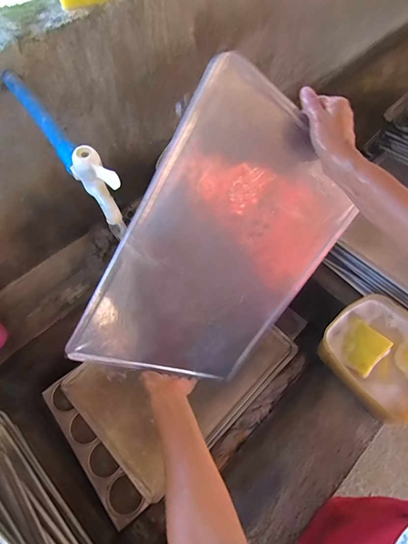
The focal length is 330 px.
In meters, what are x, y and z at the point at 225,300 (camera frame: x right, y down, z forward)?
(0.038, 0.050, 0.577)

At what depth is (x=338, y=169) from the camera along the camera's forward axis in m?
0.404

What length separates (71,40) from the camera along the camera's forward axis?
18.78 inches

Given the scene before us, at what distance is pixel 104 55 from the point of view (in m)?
0.529

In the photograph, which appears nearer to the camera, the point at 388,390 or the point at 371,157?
the point at 388,390

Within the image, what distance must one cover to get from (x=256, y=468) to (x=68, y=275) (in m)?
0.521

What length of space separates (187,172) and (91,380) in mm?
568

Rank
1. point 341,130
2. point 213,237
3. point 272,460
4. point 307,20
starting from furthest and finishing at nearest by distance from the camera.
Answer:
point 307,20
point 272,460
point 213,237
point 341,130

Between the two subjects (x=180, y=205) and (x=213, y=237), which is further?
(x=213, y=237)

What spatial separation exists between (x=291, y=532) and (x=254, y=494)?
7.3 cm

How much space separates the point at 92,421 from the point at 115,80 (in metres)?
0.685

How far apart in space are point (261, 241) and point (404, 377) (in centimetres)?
34.1

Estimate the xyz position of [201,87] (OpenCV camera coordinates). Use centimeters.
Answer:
(-0.3, -20.5, 36.7)

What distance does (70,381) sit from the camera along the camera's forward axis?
75.0 centimetres

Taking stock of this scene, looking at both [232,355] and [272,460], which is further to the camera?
[232,355]

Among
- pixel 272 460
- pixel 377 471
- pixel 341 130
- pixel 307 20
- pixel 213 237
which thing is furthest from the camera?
pixel 377 471

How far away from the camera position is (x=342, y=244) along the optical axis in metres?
0.682

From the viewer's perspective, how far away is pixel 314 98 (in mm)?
416

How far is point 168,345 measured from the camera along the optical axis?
0.549m

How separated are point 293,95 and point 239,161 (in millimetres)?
739

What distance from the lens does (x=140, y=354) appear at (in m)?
0.539

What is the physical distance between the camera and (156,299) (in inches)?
19.54

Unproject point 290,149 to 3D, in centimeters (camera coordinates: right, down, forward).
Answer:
(11.7, -16.6, 44.7)
